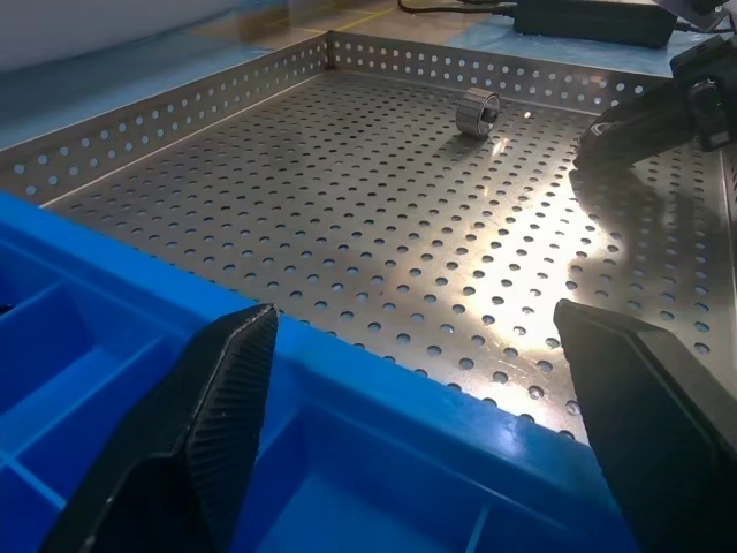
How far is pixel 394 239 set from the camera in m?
0.271

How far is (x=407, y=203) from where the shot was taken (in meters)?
0.301

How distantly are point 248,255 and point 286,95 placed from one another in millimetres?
282

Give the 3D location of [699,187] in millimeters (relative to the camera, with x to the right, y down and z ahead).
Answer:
(235, -67, 317)

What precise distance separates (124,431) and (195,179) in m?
0.301

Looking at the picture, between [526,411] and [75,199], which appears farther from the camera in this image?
[75,199]

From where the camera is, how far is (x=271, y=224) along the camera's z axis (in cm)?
28.1

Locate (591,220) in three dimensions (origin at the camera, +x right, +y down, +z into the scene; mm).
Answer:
(142, -38, 286)

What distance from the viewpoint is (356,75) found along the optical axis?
0.522m

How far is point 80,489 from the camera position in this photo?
56mm

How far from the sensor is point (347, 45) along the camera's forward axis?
52.6 cm

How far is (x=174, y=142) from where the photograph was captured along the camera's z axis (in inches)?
15.12

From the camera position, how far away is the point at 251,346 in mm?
87

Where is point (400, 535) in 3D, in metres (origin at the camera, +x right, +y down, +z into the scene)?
(0.010, 0.078, 0.137)

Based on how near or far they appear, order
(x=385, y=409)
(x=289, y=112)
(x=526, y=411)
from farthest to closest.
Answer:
(x=289, y=112) > (x=526, y=411) > (x=385, y=409)

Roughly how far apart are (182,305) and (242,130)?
30.1cm

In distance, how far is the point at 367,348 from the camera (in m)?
0.206

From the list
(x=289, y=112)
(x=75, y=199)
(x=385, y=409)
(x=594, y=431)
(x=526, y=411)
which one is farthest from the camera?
(x=289, y=112)

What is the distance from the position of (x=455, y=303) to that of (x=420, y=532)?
0.118 m

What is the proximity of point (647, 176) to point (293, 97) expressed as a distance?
0.335 m

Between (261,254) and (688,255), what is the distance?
24.4 cm

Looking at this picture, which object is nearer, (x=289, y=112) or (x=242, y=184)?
(x=242, y=184)

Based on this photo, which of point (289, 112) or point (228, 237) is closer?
point (228, 237)
